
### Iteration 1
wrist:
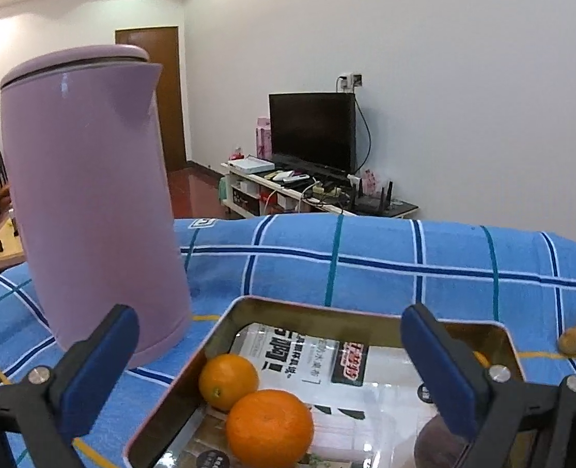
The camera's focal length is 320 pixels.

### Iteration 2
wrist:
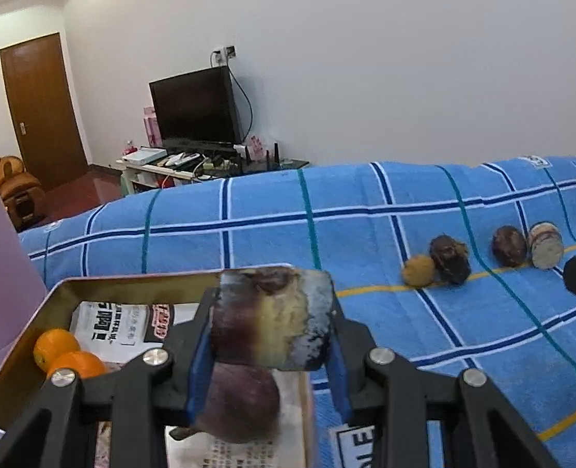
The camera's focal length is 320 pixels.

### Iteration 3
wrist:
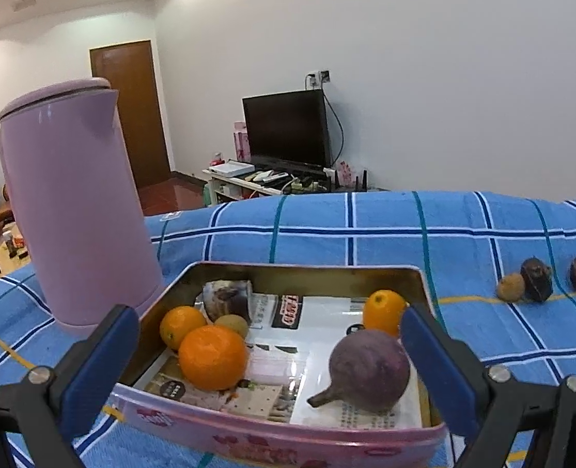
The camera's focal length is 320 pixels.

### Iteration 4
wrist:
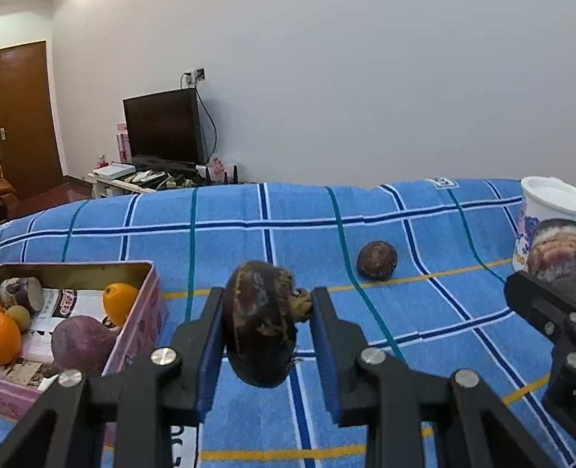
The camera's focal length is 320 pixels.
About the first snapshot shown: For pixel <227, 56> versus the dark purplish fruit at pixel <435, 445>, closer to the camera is the dark purplish fruit at pixel <435, 445>.
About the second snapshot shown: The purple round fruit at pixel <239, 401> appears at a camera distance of 0.129 m.
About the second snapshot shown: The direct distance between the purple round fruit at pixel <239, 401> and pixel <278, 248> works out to 0.162 m.
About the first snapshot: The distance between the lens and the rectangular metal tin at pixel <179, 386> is 0.153 m.
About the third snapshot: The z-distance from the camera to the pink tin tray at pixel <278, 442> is 0.129 m.
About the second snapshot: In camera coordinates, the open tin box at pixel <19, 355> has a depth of 0.150 m.
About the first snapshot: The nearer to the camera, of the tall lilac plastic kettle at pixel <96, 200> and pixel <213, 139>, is the tall lilac plastic kettle at pixel <96, 200>.
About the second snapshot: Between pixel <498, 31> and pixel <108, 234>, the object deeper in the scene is pixel <498, 31>.
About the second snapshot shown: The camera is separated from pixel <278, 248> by 0.278 m.
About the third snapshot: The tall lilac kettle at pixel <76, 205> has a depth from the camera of 0.218 m.
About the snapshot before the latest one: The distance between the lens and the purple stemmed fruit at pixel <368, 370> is 0.154 m.
